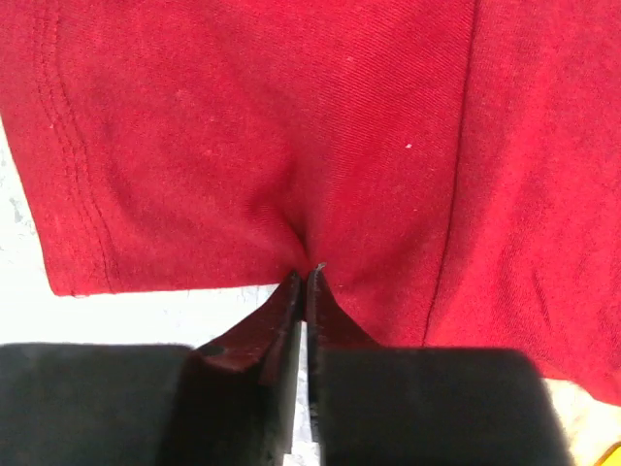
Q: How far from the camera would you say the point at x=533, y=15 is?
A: about 0.102 m
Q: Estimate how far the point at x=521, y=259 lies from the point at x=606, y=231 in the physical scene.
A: about 0.031 m
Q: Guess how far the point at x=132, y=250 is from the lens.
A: about 0.138 m
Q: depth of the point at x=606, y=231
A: about 0.136 m
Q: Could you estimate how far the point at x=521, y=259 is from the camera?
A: about 0.140 m
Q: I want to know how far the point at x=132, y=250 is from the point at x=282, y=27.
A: about 0.092 m
